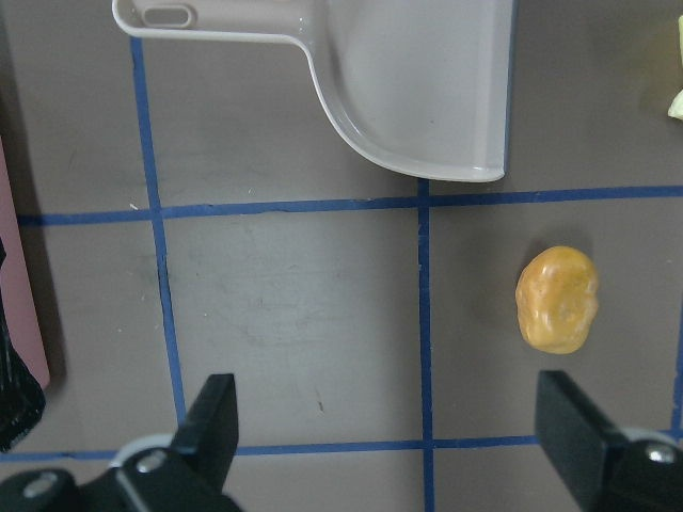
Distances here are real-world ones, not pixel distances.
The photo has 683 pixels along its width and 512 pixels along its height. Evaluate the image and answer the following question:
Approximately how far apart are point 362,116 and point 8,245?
326 millimetres

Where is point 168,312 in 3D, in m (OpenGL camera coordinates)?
(-0.170, -0.054, -0.466)

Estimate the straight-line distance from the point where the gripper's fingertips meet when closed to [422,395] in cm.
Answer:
33.9

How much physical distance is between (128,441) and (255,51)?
391 mm

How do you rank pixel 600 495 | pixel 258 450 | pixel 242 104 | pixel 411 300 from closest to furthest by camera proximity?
pixel 600 495 → pixel 242 104 → pixel 411 300 → pixel 258 450

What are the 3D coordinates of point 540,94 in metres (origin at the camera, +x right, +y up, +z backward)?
(0.160, 0.135, -0.420)

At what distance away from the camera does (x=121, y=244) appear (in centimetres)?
45.4

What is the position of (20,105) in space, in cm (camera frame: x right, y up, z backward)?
(-28.5, 13.0, -42.9)

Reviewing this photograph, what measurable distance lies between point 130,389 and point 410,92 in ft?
1.252

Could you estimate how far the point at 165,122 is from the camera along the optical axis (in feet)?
1.412

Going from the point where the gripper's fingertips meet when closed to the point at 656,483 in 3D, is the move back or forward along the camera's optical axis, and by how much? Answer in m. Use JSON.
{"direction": "back", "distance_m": 0.074}

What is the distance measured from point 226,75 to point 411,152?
0.556 feet

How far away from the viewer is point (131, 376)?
48.0 cm

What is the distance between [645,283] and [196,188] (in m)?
0.413

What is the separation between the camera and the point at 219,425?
12.4 cm

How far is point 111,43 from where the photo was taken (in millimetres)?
417

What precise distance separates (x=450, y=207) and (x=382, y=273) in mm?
85

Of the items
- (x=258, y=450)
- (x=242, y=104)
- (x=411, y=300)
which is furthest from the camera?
(x=258, y=450)

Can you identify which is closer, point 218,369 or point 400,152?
point 400,152

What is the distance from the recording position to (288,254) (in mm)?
453

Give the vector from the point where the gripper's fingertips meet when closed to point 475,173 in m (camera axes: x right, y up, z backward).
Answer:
(0.093, 0.106, -0.256)

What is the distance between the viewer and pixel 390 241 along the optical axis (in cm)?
44.9

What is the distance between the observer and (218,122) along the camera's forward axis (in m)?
0.430

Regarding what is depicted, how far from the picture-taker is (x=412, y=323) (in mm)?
464

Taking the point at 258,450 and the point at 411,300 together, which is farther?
the point at 258,450

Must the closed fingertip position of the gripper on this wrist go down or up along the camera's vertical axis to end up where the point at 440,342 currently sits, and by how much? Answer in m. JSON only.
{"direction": "down", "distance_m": 0.044}

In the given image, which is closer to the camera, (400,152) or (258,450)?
(400,152)
